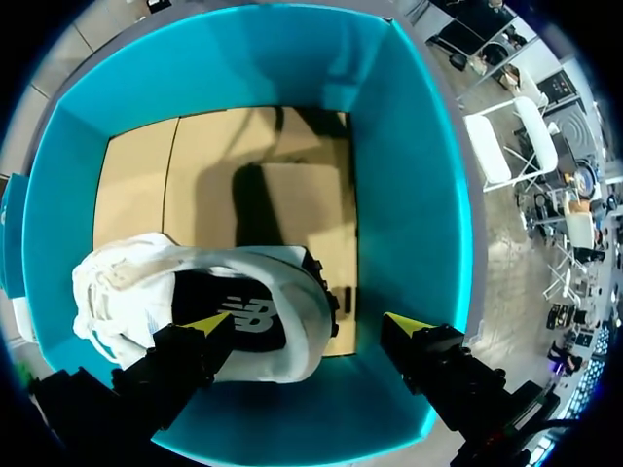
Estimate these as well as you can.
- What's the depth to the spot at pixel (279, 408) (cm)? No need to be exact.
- Depth: 11 cm.
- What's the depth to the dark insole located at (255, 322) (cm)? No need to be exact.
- Depth: 15 cm.
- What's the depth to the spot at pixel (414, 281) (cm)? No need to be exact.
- Depth: 11 cm.
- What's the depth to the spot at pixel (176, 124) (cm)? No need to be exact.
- Depth: 19 cm.
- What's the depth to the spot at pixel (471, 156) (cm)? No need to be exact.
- Depth: 25 cm.
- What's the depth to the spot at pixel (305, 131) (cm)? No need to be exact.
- Depth: 21 cm.
